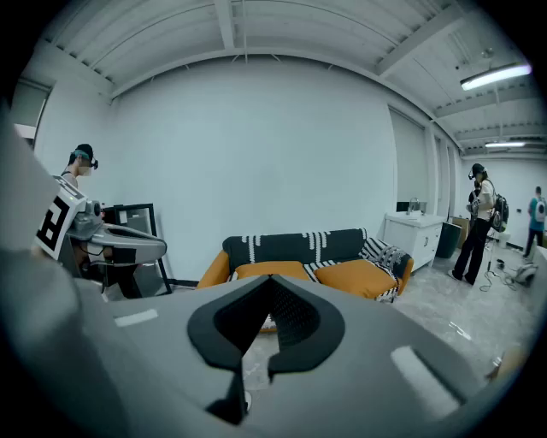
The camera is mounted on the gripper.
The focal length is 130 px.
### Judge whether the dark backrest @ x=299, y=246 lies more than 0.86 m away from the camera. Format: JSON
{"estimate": true}

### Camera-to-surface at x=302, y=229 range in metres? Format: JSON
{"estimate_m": 1.29}

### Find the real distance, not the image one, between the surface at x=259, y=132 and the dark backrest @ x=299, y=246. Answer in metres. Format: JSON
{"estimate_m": 1.16}

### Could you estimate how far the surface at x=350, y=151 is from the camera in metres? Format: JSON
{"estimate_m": 1.21}

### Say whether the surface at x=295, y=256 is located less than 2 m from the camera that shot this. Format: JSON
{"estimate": true}

